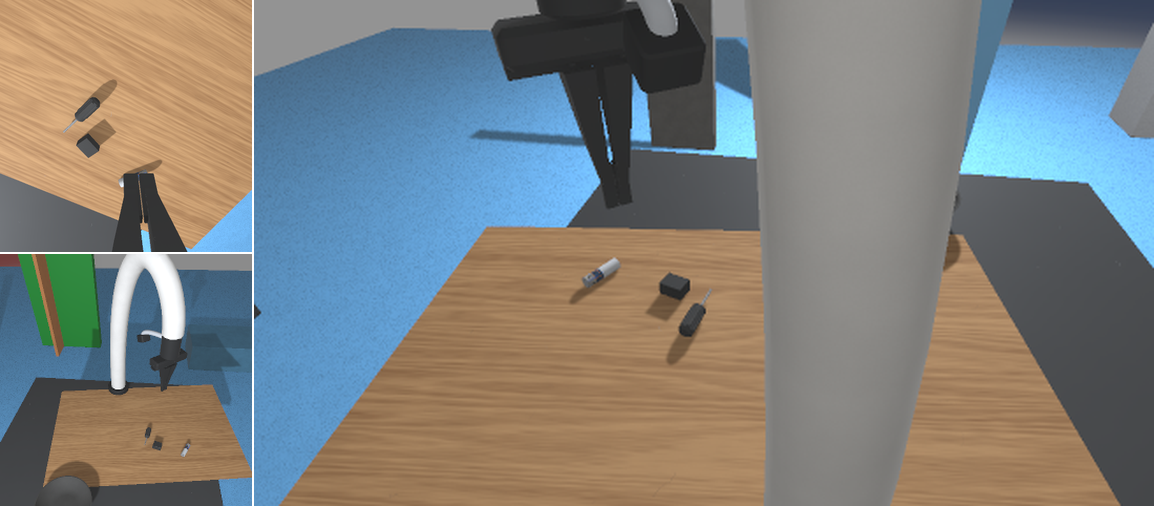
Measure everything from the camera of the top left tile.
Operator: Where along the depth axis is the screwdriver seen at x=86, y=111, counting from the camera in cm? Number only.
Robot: 32.0
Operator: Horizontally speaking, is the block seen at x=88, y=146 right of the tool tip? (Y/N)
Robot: N
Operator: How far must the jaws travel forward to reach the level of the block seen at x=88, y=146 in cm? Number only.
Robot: 16.4
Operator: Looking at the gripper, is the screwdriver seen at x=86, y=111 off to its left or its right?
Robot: left
